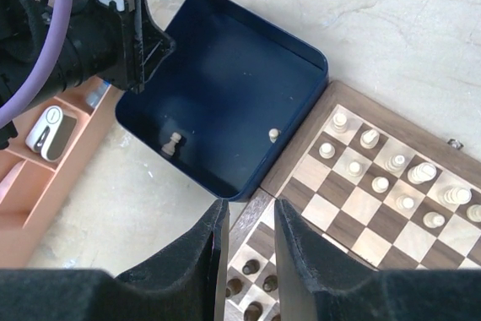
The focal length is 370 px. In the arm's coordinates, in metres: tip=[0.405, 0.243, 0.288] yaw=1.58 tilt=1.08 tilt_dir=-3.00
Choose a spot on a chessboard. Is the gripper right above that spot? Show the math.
Chessboard: pixel (368, 213)
Spot straight below the gripper: (312, 221)
Offset right in the image ≈ 0.059 m
Offset up in the image ≈ 0.006 m
Image right, in the arm's axes = (cos(yaw), sin(yaw)) = (cos(1.58), sin(1.58)) = (-0.009, 1.000)
Image up, in the arm's axes = (-sin(yaw), cos(yaw)) = (-1.000, -0.009)
Move = offset right · image right + offset up · image up = 0.059 · (-0.009, 1.000) + 0.006 · (-1.000, -0.009) = (-0.007, 0.059) m
Goal = tip + move = (0.405, 0.243) + (-0.007, 0.059) = (0.398, 0.302) m
Distance to move = √((-0.007)² + 0.059²) = 0.059 m
Lined up (within 0.02 m)? 0.059 ≥ 0.02, so no
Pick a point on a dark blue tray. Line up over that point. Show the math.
Dark blue tray: pixel (239, 83)
Spot straight below the gripper: (312, 221)
Offset right in the image ≈ -0.083 m
Offset up in the image ≈ 0.166 m
Image right, in the arm's axes = (cos(yaw), sin(yaw)) = (cos(1.58), sin(1.58)) = (-0.009, 1.000)
Image up, in the arm's axes = (-sin(yaw), cos(yaw)) = (-1.000, -0.009)
Move = offset right · image right + offset up · image up = -0.083 · (-0.009, 1.000) + 0.166 · (-1.000, -0.009) = (-0.165, -0.084) m
Goal = tip + move = (0.405, 0.243) + (-0.165, -0.084) = (0.240, 0.159) m
Distance to move = √((-0.165)² + (-0.084)²) = 0.185 m
Lined up before the move (within 0.02 m)? 0.185 ≥ 0.02, so no
